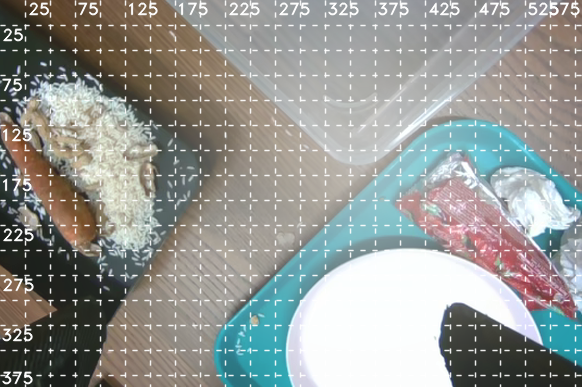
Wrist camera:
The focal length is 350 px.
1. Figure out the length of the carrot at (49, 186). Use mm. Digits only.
140
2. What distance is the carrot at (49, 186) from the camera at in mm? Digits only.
291
